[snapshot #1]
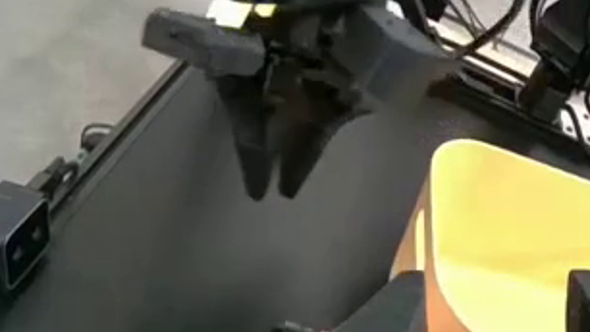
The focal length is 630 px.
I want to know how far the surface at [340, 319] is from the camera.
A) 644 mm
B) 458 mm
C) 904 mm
B
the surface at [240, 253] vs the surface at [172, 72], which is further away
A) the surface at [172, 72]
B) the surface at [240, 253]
A
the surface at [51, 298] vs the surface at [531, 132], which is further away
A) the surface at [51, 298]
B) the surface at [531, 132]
B
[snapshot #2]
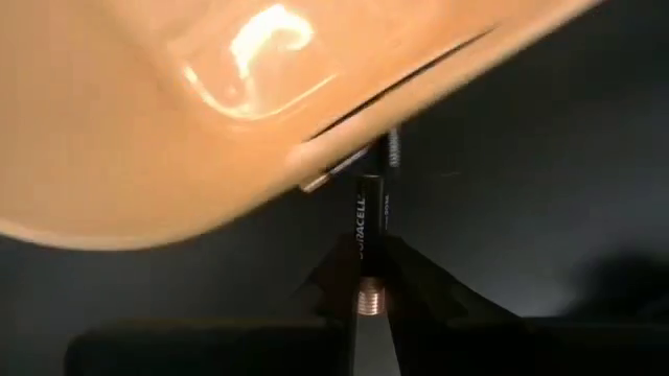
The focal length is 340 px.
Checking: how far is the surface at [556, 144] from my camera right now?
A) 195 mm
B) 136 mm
A
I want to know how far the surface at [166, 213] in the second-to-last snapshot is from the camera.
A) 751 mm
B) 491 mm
B
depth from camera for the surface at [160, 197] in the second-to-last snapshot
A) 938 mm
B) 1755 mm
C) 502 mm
C
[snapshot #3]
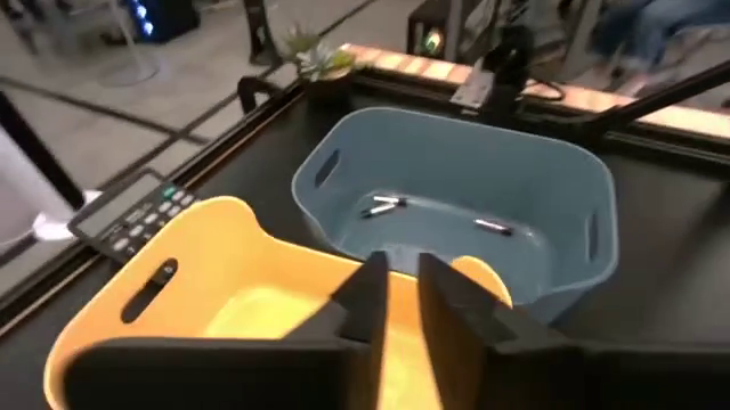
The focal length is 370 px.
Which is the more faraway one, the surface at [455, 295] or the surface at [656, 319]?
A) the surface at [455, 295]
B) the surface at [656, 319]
B
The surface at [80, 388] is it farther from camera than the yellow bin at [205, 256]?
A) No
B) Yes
A
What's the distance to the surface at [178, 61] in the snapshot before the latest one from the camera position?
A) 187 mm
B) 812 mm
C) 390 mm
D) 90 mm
A
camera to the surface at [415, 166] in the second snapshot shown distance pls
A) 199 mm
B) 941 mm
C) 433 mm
A
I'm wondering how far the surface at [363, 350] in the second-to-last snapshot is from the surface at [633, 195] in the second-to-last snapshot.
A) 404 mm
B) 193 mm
B
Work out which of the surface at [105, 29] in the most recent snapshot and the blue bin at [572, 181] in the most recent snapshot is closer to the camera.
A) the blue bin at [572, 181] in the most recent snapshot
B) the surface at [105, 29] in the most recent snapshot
A
